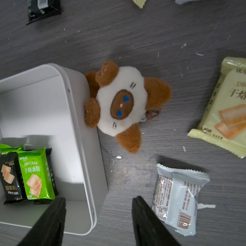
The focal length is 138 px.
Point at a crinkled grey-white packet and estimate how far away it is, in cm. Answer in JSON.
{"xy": [177, 198], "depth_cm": 16.3}
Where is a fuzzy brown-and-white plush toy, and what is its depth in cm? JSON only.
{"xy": [115, 100], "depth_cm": 14.5}
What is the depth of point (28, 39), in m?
0.21
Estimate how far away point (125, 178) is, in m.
0.20
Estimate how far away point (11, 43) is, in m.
0.22
